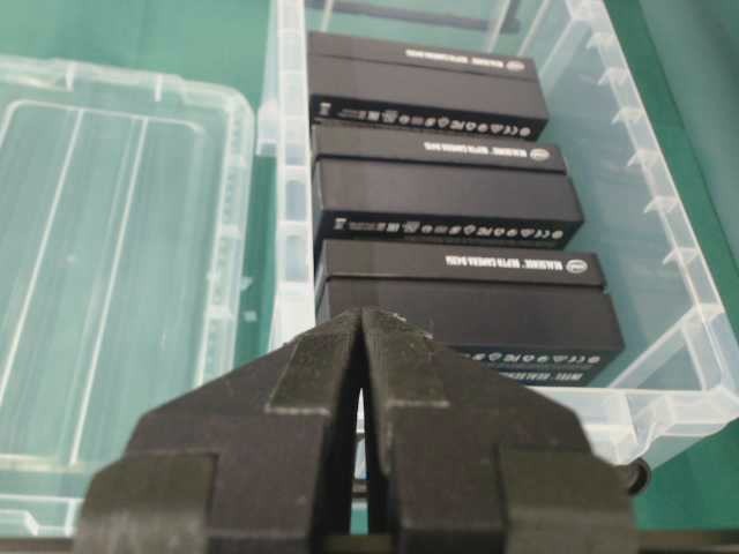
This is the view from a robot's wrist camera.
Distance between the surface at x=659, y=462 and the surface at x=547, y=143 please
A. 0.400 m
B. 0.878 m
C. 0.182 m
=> C
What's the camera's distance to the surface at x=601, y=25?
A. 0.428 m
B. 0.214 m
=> A
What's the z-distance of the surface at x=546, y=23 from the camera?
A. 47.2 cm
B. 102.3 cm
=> A
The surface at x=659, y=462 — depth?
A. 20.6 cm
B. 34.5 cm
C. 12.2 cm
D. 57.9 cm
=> B
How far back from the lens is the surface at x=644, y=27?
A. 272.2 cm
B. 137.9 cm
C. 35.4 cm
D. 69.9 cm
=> D
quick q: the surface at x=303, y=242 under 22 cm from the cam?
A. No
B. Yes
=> A
